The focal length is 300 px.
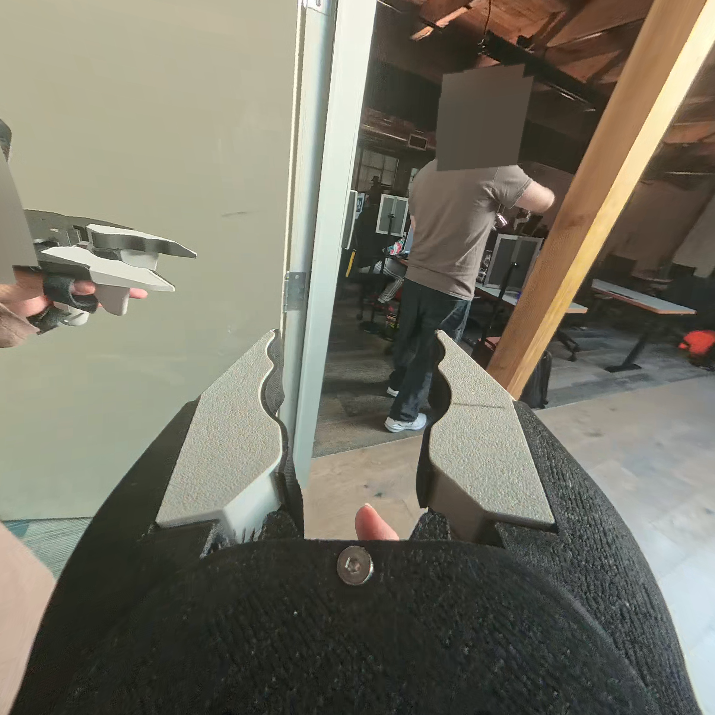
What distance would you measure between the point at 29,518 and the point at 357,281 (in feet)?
9.088

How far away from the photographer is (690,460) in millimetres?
2056

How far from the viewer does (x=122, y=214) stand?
25.78 inches

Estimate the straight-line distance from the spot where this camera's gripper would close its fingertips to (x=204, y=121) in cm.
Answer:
71.0

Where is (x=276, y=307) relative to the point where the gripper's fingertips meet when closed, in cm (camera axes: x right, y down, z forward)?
(-22.0, -12.2, 66.4)

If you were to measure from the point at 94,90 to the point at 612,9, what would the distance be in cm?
530.0

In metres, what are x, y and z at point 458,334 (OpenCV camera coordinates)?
(0.513, -0.114, 1.523)

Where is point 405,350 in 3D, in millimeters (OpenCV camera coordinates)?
(288, -41, 1791)

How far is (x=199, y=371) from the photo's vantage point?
0.876m

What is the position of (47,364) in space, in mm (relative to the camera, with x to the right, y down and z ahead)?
(-817, 19, 790)

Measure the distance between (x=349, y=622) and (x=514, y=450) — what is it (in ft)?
0.174

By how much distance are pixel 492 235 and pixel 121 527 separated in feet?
6.689

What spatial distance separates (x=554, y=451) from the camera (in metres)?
0.074

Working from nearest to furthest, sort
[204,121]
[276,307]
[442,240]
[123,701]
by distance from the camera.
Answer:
[123,701], [204,121], [276,307], [442,240]

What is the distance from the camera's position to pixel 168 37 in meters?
0.536

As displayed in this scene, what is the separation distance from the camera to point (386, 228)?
2625 mm

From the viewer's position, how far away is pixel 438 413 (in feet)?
0.346

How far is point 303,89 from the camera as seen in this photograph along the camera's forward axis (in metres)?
0.618

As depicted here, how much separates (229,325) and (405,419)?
124.1 centimetres

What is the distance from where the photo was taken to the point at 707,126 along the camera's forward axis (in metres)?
4.850

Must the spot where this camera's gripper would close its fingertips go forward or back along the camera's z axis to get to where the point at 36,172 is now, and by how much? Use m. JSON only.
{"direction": "forward", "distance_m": 0.443}

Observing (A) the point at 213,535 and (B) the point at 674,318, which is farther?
(B) the point at 674,318

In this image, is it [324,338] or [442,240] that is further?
[442,240]

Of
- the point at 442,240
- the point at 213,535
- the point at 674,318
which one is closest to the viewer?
the point at 213,535

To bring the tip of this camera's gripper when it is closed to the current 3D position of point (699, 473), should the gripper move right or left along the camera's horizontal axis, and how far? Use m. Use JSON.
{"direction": "right", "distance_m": 2.225}

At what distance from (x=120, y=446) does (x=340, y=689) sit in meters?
1.217

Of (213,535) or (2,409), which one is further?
(2,409)
